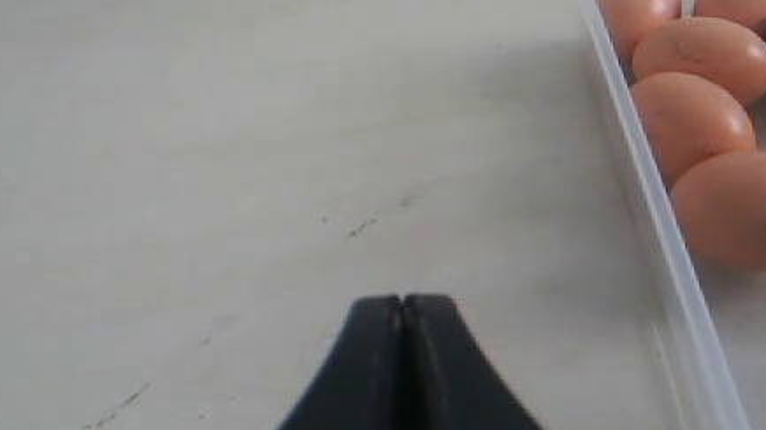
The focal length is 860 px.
(1) Tell me the sideways distance I'd have to cover to line up with the brown egg located at (756, 211). [meters]
Solution: Right: 0.119 m.
(2) Along the gripper's pointing direction, how far is the fingertip plane from the brown egg located at (756, 211), in meters?
Solution: 0.159 m.
